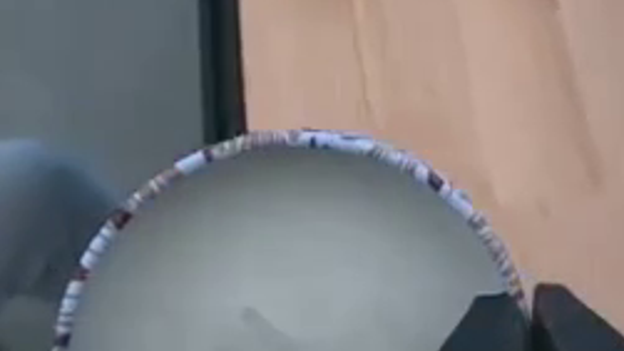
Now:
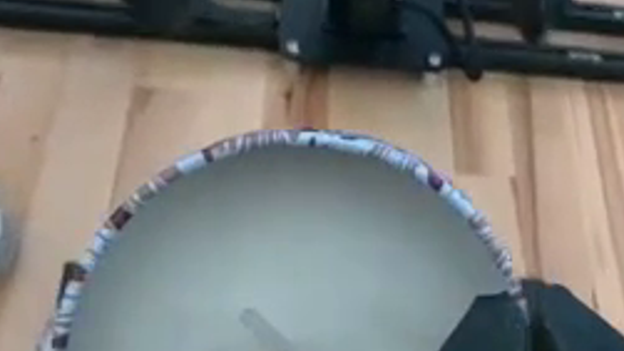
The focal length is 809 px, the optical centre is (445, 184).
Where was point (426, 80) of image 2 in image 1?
out of view
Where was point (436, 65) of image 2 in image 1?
out of view
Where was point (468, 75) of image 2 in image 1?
out of view
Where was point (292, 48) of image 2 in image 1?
out of view
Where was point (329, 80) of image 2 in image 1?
out of view
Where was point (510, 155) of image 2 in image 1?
out of view
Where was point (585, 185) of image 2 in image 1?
out of view
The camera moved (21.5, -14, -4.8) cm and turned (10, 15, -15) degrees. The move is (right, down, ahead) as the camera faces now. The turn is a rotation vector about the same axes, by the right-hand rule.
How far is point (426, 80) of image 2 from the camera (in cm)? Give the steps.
Same point in image 1: out of view, so can't triangulate
Depth: about 62.7 cm
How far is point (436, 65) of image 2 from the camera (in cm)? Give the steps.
Same point in image 1: out of view, so can't triangulate
Depth: about 61.1 cm
